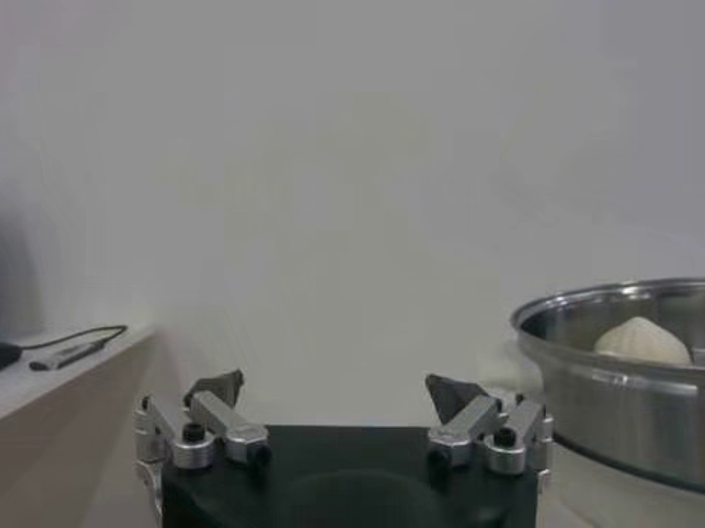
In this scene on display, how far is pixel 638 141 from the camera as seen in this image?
0.67 meters

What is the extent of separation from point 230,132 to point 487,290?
440mm

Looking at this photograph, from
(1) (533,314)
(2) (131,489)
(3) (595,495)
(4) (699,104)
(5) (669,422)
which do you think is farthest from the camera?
(2) (131,489)

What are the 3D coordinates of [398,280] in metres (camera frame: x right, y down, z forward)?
(0.066, 0.024, 0.697)

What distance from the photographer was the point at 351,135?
68.2cm

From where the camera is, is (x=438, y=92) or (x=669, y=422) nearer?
(x=669, y=422)

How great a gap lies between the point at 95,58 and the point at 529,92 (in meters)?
0.64

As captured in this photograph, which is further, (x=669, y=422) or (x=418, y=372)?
(x=418, y=372)

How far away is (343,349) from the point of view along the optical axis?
0.71 metres

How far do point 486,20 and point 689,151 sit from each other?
32.4 centimetres

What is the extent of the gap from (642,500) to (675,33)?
24.61 inches

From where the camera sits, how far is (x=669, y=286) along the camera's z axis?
18.95 inches

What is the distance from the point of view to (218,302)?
2.338 ft

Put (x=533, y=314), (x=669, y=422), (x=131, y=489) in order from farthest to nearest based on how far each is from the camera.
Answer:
1. (x=131, y=489)
2. (x=533, y=314)
3. (x=669, y=422)

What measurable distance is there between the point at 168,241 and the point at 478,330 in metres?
0.48

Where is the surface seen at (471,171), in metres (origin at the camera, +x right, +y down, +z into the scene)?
(0.167, -0.130, 0.679)

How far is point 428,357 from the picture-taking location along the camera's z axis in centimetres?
70.6

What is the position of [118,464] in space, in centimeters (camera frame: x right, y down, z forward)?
(-38.8, 33.2, 75.0)

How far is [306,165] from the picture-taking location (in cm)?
68.8

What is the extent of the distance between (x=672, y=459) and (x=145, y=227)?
26.75 inches

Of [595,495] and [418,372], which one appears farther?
[418,372]

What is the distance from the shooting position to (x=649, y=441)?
0.942 ft

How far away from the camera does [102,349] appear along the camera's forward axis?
56.0 centimetres
